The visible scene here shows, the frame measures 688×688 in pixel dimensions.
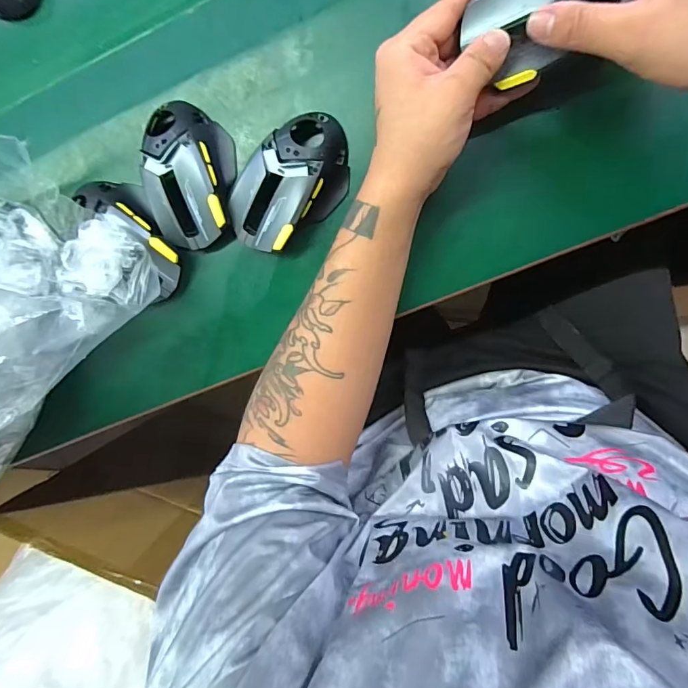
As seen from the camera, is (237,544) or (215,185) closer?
(237,544)

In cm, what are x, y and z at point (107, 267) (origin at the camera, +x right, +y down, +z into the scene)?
(-18.0, -6.1, 34.3)

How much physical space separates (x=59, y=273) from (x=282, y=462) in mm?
237

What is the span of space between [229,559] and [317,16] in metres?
0.394

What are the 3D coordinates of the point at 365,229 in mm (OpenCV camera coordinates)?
(15, -82, 309)

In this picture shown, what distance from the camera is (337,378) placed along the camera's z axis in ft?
1.108

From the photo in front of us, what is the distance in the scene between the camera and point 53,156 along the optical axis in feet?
1.255

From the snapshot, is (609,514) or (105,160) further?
(105,160)

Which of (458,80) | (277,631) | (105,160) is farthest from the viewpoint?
(105,160)

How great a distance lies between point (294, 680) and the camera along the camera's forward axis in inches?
8.83

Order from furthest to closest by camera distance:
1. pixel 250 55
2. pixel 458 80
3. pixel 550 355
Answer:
pixel 550 355
pixel 250 55
pixel 458 80

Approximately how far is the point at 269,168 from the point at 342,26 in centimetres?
13.0

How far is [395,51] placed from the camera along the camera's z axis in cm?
27.5

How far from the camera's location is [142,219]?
1.219ft

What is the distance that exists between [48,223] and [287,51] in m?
0.248

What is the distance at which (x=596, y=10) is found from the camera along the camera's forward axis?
0.763 feet

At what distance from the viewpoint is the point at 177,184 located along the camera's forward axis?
1.148ft

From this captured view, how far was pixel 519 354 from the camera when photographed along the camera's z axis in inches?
18.20

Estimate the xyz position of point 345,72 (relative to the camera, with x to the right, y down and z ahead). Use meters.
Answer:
(0.001, -0.222, 0.346)

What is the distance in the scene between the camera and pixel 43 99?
372 millimetres

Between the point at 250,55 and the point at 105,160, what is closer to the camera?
the point at 250,55

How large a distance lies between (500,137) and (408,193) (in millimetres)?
110

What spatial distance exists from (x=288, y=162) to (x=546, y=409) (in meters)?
0.294
